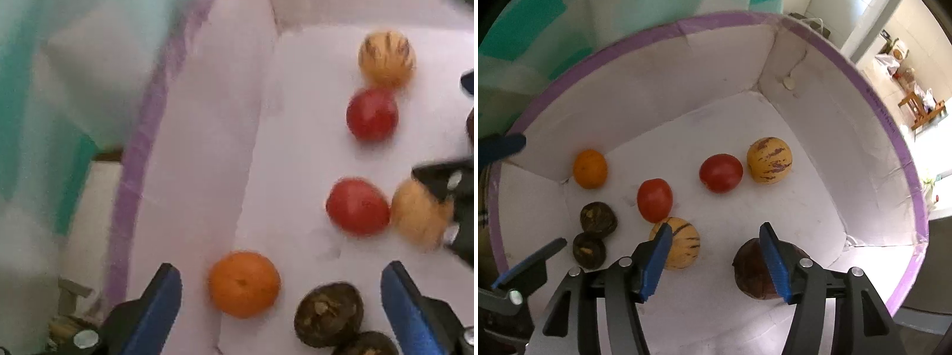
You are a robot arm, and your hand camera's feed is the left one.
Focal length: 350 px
- true width of the orange at pixel x=244, y=284: 4 cm.
